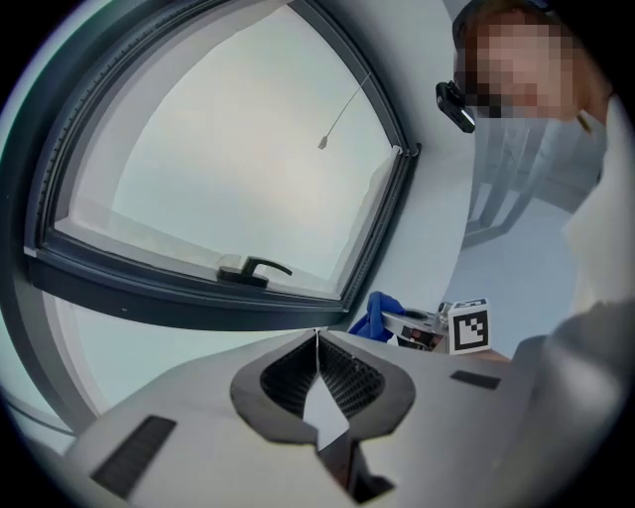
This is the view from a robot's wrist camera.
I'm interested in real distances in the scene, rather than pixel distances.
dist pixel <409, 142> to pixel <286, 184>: 59.9 centimeters
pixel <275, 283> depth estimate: 40.0 centimeters
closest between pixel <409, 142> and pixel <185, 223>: pixel <185, 223>
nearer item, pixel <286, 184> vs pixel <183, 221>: pixel <183, 221>
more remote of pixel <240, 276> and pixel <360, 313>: pixel <360, 313>
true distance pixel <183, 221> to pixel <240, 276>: 15.5 centimeters
